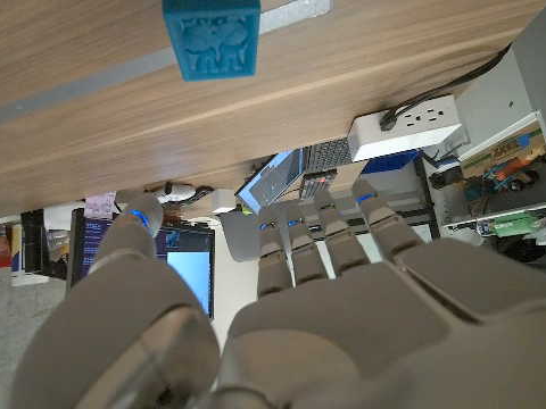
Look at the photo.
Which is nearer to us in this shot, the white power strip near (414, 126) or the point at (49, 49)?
The point at (49, 49).
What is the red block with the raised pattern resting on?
The block with the raised pattern is actually blue, and it is on the wooden surface.
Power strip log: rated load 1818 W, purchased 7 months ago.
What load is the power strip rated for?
1818 W
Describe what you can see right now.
Your grey robotic hand reaches toward a wood-grain surface holding a teal patterned block and a white power strip, with screens, a keyboard and shelves of clutter beyond.
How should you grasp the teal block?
Close your fingers gently on its opposite sides and lift it steadily, keeping clear of the power strip's cord.
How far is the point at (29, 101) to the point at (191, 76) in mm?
Roughly 199 millimetres.
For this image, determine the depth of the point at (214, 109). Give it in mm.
Roughly 321 millimetres.
